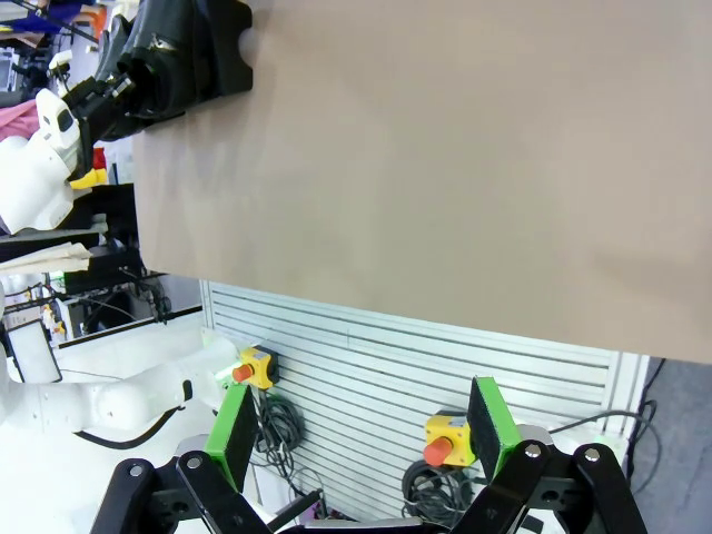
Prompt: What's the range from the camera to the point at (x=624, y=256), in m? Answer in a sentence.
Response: In this image, the depth of the point at (x=624, y=256) is roughly 0.347 m.

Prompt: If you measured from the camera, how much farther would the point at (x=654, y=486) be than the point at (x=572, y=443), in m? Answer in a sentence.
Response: The range offset of the point at (x=654, y=486) beyond the point at (x=572, y=443) is 0.507 m.

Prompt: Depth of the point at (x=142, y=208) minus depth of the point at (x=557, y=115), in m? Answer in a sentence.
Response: The depth offset of the point at (x=142, y=208) relative to the point at (x=557, y=115) is 0.582 m.

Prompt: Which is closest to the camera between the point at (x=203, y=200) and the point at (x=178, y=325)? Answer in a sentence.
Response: Of the point at (x=203, y=200) and the point at (x=178, y=325), the lower depth value goes to the point at (x=203, y=200).

